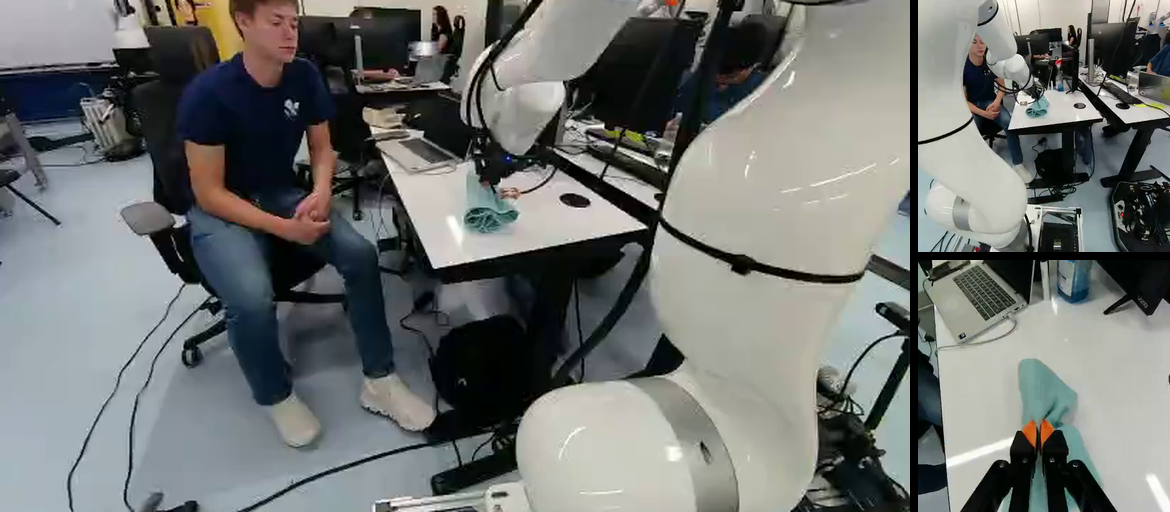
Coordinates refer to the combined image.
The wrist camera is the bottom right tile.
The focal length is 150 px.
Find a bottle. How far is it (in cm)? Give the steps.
Pixel: (1073, 273)
Edge pixels: (1057, 272), (1090, 273)
Apparent size = sqrt((1090 - 1057)^2 + (273 - 272)^2) = 33 px
True size: about 8.0 cm
Distance = focal length * true size / apparent size = 150 * 8.0 / 33 = 36.4 cm
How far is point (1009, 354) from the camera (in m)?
0.368
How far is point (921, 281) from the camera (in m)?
2.047
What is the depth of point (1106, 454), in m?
0.255
